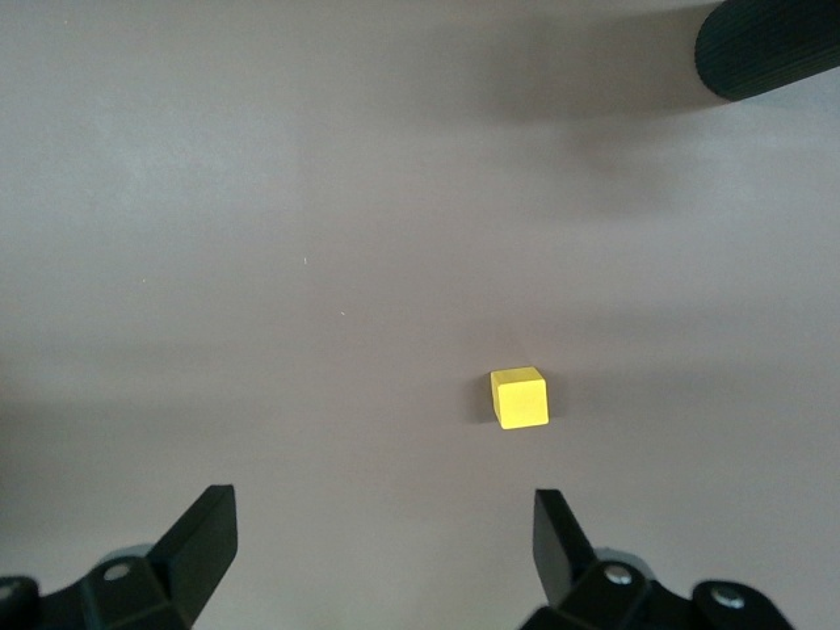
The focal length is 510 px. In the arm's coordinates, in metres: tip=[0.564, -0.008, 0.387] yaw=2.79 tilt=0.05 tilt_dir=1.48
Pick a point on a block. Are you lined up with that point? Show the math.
Block: at (520, 397)
Going straight down, the gripper lands at: (404, 312)
Error right in the picture: about 0.117 m
Error up in the picture: about -0.082 m
Picture right, in the arm's axes = (cos(yaw), sin(yaw)) = (cos(2.79), sin(2.79)) = (-0.939, 0.344)
Picture up, in the arm's axes = (-sin(yaw), cos(yaw)) = (-0.344, -0.939)
Move = error right * picture right + error up * picture up = 0.117 * (-0.939, 0.344) + (-0.082) * (-0.344, -0.939) = (-0.082, 0.117) m
New position = tip + move = (0.564, -0.008) + (-0.082, 0.117) = (0.482, 0.109) m
Length of the move = sqrt((-0.082)^2 + 0.117^2) = 0.143 m
Lined up (within 0.02 m)? 0.143 >= 0.02, so no
